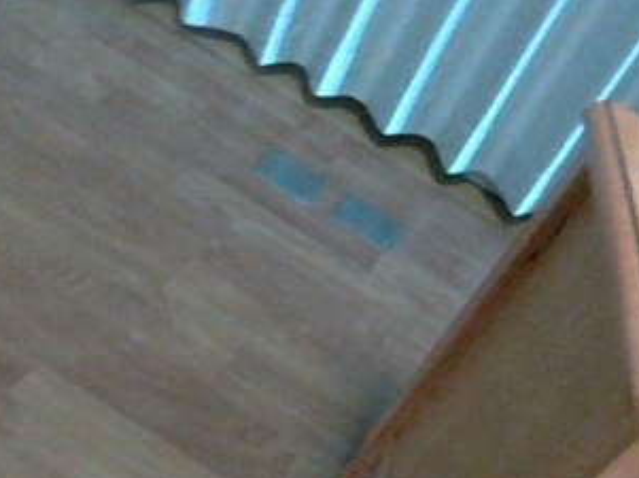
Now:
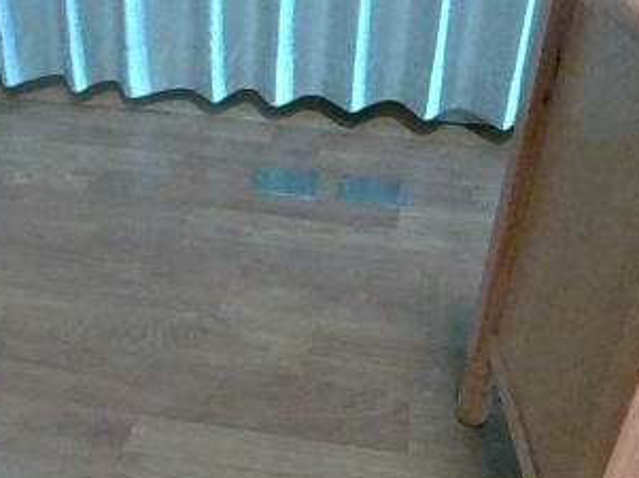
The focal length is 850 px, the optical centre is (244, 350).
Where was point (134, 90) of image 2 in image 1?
[190, 17]
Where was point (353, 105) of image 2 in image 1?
[389, 127]
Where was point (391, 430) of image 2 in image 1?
[267, 476]
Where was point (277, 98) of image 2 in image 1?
[320, 88]
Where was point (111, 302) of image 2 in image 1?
[66, 232]
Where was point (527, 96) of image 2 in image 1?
[516, 246]
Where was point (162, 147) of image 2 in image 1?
[190, 88]
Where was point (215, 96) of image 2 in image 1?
[263, 59]
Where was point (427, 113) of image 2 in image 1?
[453, 167]
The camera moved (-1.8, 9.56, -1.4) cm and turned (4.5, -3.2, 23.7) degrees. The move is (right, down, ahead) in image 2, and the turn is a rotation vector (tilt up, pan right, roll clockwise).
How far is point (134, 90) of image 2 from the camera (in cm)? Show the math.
In image 1: (190, 17)
Lens distortion: small
Without the rotation = (190, 17) rotated by (-4.5, 3.2, -23.7) degrees = (125, 130)
Disparity in y = 130 - 90 = 40 px
Pixels from centre = 130 - 350 = -220 px
Depth = (focal length * move down - pixels from centre * move ahead) / disparity = (850 * 9.56 - (-220) * (-1.4)) / 40 = (8126 - 308) / 40 = 7818 / 40 = 195.4 cm
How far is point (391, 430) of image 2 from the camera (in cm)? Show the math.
In image 1: (267, 476)
Lens distortion: small
Without the rotation = (267, 476) rotated by (-4.5, 3.2, -23.7) degrees = (377, 514)
Disparity in y = 514 - 430 = 84 px
Pixels from centre = 514 - 350 = 164 px
Depth = (focal length * move down - pixels from centre * move ahead) / disparity = (850 * 9.56 - 164 * (-1.4)) / 84 = (8126 - (-229.6)) / 84 = 8355.6 / 84 = 99.5 cm
